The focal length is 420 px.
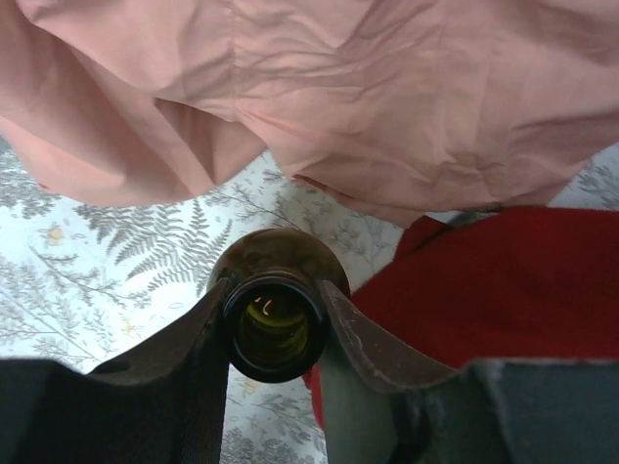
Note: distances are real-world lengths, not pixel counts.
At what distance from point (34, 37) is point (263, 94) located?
131 mm

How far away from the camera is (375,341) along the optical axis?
0.091 meters

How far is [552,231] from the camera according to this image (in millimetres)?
314

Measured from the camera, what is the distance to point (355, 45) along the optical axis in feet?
0.720

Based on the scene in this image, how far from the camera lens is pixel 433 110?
11.72 inches

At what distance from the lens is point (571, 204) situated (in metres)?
0.450

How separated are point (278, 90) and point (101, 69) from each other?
109 millimetres

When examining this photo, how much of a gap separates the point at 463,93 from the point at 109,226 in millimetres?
312

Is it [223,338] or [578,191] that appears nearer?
[223,338]

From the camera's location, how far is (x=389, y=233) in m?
0.417

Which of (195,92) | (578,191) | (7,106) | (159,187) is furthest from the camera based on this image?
(578,191)

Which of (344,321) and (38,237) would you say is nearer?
(344,321)

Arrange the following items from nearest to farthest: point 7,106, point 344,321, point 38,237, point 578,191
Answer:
point 344,321 → point 7,106 → point 38,237 → point 578,191

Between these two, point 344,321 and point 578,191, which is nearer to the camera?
point 344,321

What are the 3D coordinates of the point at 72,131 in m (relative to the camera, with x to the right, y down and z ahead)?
(-0.144, -0.061, 0.245)

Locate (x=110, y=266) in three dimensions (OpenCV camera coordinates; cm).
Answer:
(-18.3, 3.2, 37.6)

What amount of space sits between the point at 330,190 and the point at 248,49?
0.555 feet

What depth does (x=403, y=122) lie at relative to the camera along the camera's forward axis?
0.309 m

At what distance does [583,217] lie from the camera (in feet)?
1.047

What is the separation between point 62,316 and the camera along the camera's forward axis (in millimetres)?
365

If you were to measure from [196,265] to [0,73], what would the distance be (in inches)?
8.85

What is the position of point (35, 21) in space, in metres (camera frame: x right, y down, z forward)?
(-0.137, -0.105, 0.200)

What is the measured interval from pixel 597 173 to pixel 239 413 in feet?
1.422
